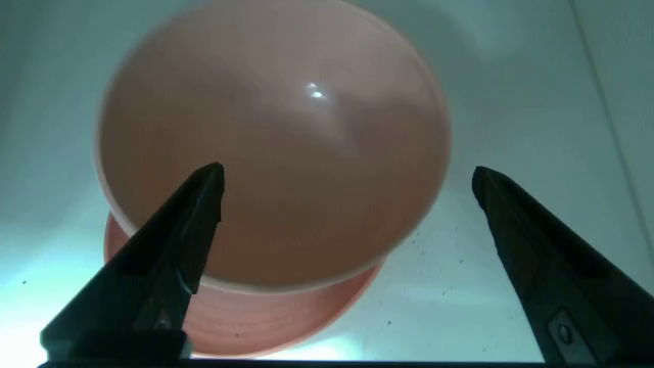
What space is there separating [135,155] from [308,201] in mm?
102

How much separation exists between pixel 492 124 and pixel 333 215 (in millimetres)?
135

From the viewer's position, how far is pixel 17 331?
201 millimetres

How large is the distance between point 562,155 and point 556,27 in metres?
0.13

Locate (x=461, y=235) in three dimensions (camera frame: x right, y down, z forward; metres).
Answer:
(0.082, 0.031, 0.200)

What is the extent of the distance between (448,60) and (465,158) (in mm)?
100

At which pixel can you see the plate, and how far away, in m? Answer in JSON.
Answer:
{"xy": [266, 317], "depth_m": 0.177}

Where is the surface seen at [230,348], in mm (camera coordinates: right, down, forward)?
(-48, 83, 168)

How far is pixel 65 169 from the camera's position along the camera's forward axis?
266 mm

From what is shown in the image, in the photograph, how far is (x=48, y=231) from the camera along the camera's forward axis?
237mm

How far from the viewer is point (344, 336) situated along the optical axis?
0.18m

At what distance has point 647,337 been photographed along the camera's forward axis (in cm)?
6.2

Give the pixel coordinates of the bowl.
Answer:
[275,153]

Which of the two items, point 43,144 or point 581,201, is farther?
point 43,144

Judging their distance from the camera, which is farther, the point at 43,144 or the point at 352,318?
the point at 43,144

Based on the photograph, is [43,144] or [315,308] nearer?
[315,308]

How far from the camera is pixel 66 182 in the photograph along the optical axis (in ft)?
0.85

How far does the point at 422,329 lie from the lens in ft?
0.58

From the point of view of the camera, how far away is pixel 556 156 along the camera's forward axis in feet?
0.72
